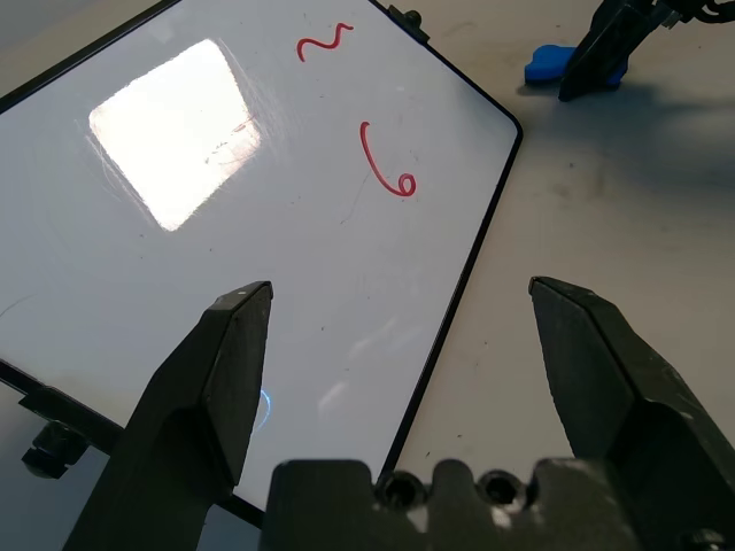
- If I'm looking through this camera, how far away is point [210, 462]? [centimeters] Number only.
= 8.4
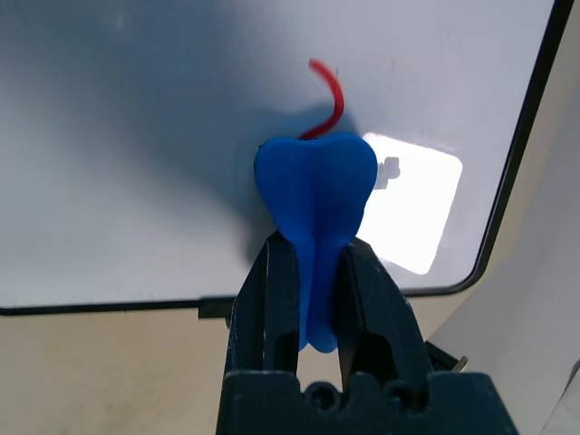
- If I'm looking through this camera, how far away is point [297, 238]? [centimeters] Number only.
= 10.9
